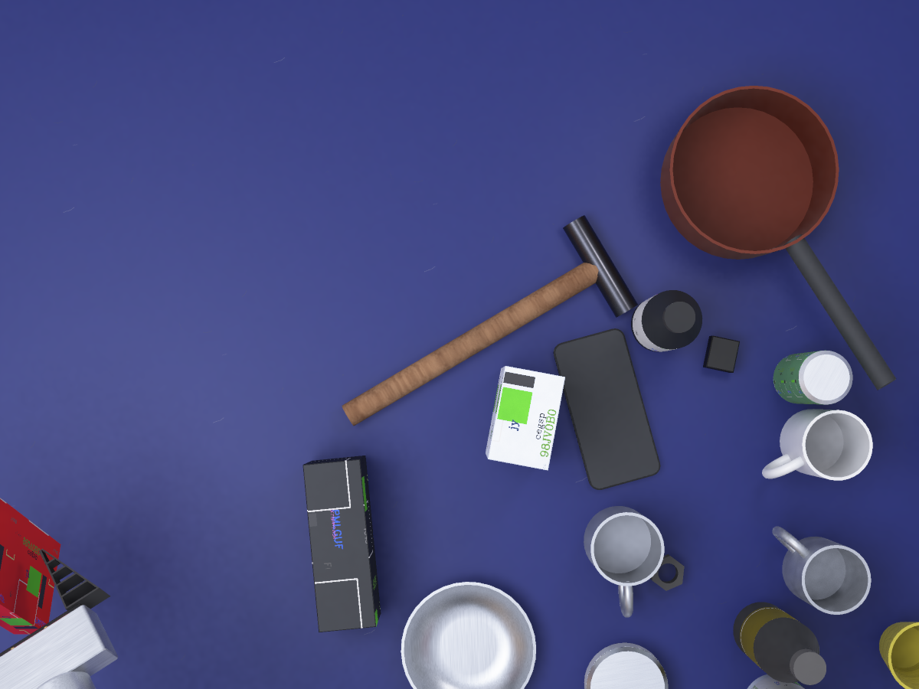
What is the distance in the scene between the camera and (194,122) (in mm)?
1687

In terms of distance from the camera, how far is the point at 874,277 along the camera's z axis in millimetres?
1682

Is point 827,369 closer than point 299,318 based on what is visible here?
Yes

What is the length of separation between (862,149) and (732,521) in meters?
0.42

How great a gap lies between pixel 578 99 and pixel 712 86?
14.4 centimetres

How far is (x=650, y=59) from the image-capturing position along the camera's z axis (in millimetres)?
1690

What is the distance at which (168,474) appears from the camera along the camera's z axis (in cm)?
167.6

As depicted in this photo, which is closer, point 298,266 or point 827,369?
point 827,369

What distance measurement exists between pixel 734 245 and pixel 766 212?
48 mm

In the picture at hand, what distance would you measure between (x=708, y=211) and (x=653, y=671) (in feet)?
1.59

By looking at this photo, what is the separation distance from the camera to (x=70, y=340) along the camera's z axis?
168.0cm

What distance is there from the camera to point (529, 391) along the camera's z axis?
1.52 meters

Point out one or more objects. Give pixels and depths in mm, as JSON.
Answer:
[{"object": "mug", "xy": [624, 550], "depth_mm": 1669}, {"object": "nut", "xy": [677, 577], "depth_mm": 1656}]

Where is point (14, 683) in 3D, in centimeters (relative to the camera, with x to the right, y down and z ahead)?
(-38.9, 29.6, 138.2)

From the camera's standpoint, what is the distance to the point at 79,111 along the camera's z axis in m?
1.69

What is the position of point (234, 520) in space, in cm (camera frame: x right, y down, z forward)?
(-23.8, 18.6, 167.4)

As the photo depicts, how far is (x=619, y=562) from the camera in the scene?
1.67 meters

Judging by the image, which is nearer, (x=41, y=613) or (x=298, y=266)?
(x=41, y=613)
